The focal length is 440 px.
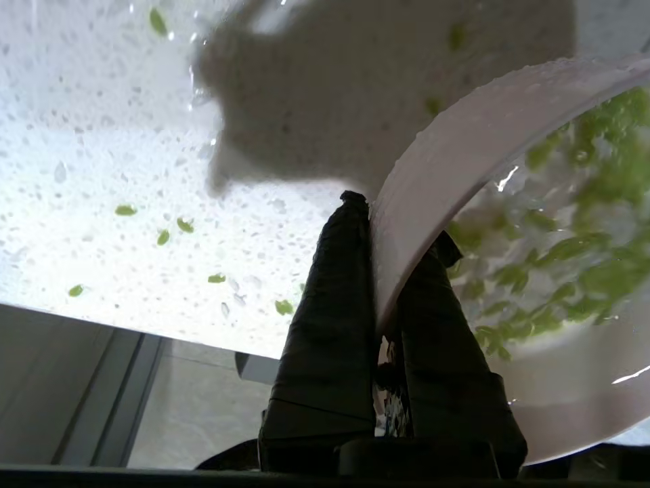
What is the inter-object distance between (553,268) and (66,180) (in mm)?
185

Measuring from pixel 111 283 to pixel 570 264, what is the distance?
0.632 feet

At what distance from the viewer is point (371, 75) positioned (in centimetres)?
16.8

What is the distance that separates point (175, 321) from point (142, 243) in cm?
5.1

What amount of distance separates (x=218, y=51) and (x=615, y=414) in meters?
0.195

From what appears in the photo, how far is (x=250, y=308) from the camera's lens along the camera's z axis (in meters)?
0.227

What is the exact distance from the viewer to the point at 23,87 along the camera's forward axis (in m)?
0.153

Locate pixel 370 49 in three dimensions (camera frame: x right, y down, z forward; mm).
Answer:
(17, -72, 163)

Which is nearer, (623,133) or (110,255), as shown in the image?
(623,133)

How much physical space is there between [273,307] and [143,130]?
10.7cm

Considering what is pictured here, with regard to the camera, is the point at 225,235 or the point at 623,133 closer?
the point at 623,133

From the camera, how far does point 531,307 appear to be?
15.4cm

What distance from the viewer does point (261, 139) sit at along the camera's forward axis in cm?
17.8

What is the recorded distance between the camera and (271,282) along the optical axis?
0.221m

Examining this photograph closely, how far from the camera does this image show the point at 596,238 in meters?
0.142

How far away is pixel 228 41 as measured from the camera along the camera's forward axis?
0.156 meters

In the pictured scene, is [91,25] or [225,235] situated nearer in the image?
[91,25]

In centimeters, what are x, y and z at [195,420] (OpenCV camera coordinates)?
(-54.6, 74.2, 184.1)

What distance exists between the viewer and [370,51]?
0.163 meters

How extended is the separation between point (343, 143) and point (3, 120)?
12.6 cm

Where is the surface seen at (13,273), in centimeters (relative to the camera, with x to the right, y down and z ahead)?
(-14.1, 1.3, 19.9)
